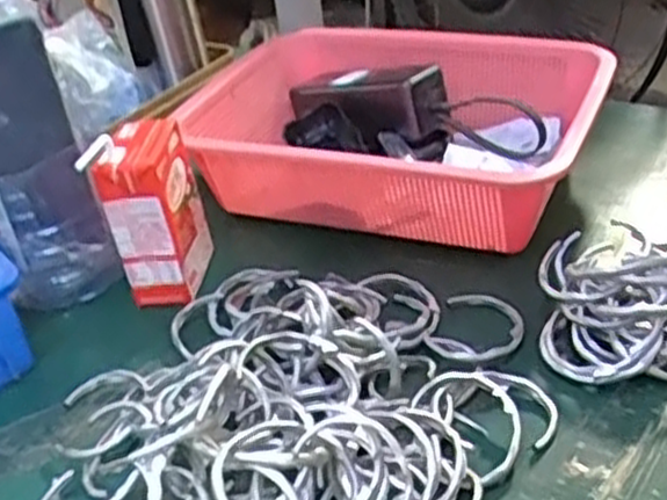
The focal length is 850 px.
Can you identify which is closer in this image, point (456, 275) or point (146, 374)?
point (146, 374)

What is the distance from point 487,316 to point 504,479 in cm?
12.9

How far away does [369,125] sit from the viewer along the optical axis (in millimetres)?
658

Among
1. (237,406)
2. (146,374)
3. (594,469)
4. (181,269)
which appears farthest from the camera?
(181,269)

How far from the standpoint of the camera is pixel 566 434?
0.437 meters

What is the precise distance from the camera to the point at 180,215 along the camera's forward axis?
22.27 inches

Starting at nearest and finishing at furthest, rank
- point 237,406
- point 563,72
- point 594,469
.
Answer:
point 594,469
point 237,406
point 563,72

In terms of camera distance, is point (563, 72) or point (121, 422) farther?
point (563, 72)

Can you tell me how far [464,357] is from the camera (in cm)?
48.1

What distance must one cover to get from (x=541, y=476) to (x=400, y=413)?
7.7 cm

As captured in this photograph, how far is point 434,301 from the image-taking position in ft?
1.736

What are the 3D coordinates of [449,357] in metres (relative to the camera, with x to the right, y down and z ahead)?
(0.066, 0.061, 0.481)

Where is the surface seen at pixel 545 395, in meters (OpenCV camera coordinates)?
(0.116, 0.079, 0.459)

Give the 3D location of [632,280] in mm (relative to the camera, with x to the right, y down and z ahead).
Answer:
(165, 17, 463)

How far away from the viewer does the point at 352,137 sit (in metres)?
0.647

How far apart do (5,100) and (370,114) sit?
0.256 m

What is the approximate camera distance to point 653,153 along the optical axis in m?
0.635

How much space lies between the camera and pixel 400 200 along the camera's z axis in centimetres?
55.2

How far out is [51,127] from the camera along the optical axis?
1.871ft

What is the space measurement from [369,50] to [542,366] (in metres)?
0.352

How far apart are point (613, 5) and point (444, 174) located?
0.374m

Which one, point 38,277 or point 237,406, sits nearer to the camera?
point 237,406

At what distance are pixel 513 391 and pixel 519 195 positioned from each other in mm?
121
